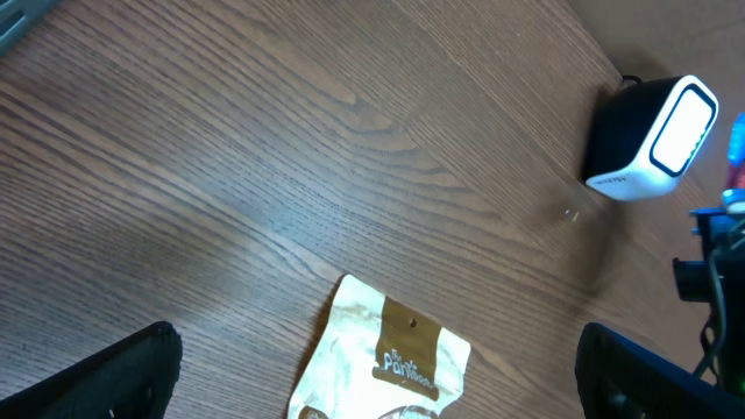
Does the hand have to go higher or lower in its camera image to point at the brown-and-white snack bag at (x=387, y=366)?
down
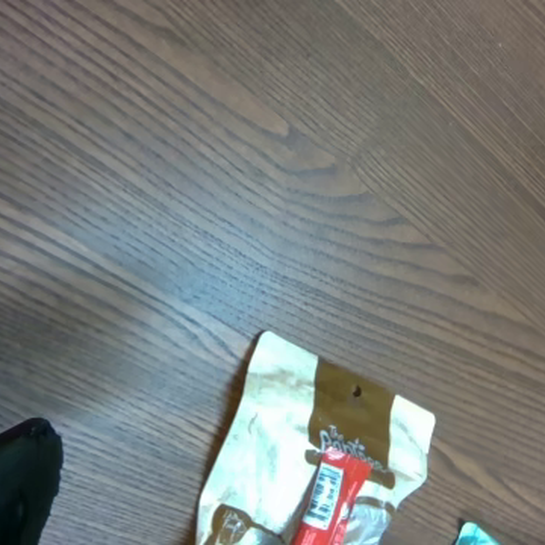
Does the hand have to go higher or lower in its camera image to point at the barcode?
down
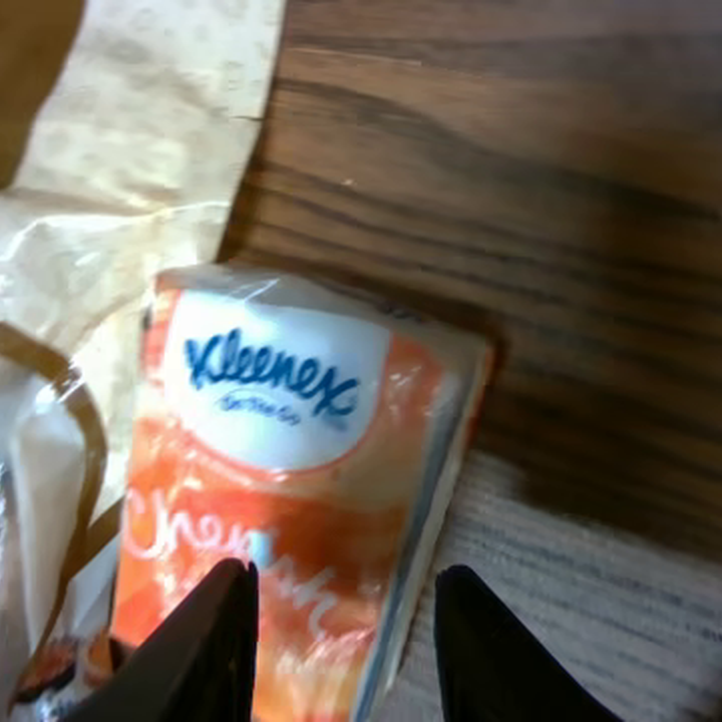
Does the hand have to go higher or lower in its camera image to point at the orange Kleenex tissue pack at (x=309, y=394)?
up
